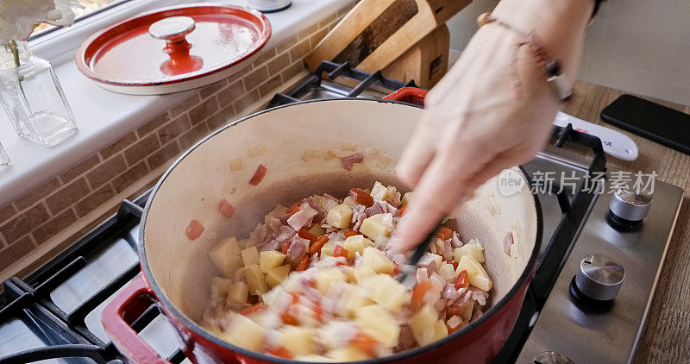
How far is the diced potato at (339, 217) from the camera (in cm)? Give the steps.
Edges: (326, 217), (352, 217)
Real span ≈ 4.1 cm
Span in the image = 352 − 326 = 26 px
Focal length ≈ 500 px
Depth = focal length × real span / span in the image = 500 × 4.1 / 26 = 78.8 cm
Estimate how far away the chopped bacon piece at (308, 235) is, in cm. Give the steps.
Edges: (298, 231), (317, 239)
Real span ≈ 3.1 cm
Span in the image = √((317 − 298)² + (239 − 231)²) = 21 px
Depth = focal length × real span / span in the image = 500 × 3.1 / 21 = 73.8 cm
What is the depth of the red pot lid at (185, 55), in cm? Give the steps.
Edges: (76, 66), (271, 30)
Real span ≈ 39.2 cm
Span in the image = √((271 − 76)² + (66 − 30)²) = 198 px
Depth = focal length × real span / span in the image = 500 × 39.2 / 198 = 99.0 cm
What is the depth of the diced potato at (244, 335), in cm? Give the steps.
Edges: (224, 327), (265, 343)
Real span ≈ 4.6 cm
Span in the image = √((265 − 224)² + (343 − 327)²) = 44 px
Depth = focal length × real span / span in the image = 500 × 4.6 / 44 = 52.3 cm
